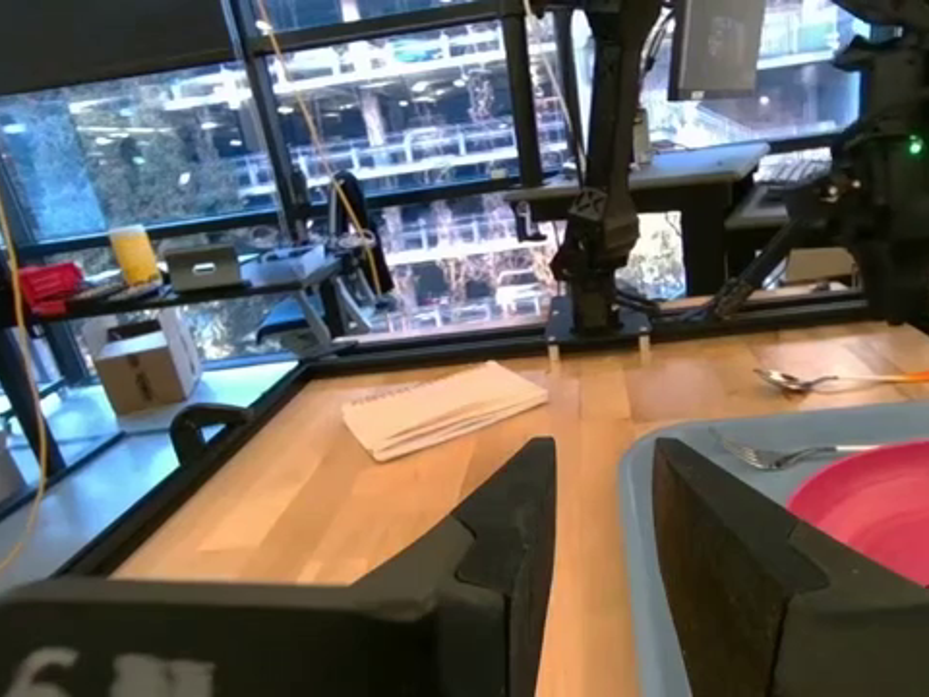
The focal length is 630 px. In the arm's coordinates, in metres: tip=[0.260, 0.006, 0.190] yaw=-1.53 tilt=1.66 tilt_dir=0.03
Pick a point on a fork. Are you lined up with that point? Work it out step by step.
Fork: at (767, 461)
Spot straight below the gripper: below the picture
Error right in the picture ≈ 0.142 m
Error up in the picture ≈ 0.344 m
Picture right, in the arm's axes = (cos(yaw), sin(yaw)) = (cos(-1.53), sin(-1.53)) = (0.041, -0.999)
Picture up, in the arm's axes = (-sin(yaw), cos(yaw)) = (0.999, 0.041)
Move = error right · picture right + error up · picture up = 0.142 · (0.041, -0.999) + 0.344 · (0.999, 0.041) = (0.349, -0.128) m
Goal = tip + move = (0.260, 0.006) + (0.349, -0.128) = (0.609, -0.122) m
Length of the move = √(0.349² + (-0.128)²) = 0.372 m
Lined up (within 0.02 m)? 0.372 ≥ 0.02, so no
